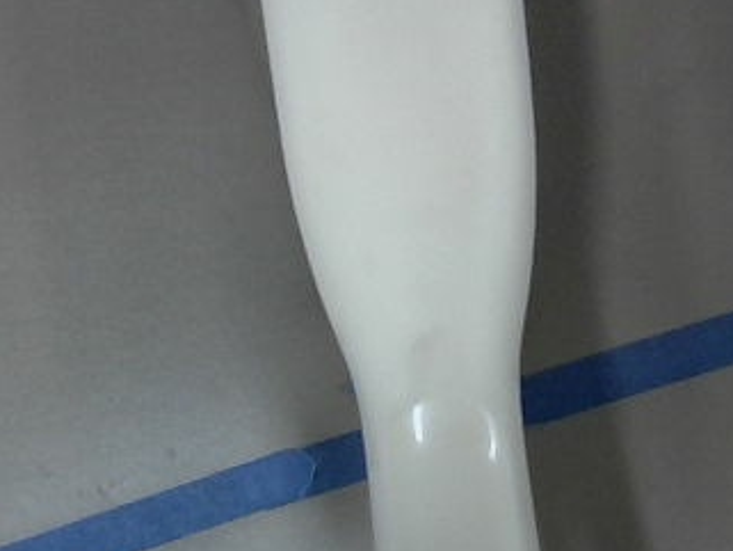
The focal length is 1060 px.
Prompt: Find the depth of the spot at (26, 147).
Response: 21.2 cm

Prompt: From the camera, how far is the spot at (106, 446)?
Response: 21.1 cm

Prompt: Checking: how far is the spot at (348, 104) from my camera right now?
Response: 15.2 cm

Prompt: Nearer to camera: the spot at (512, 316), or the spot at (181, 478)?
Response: the spot at (512, 316)

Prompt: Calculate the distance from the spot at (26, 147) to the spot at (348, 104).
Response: 8.7 cm

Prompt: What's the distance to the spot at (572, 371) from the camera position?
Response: 20.5 cm

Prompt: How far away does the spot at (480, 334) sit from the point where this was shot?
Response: 15.4 cm

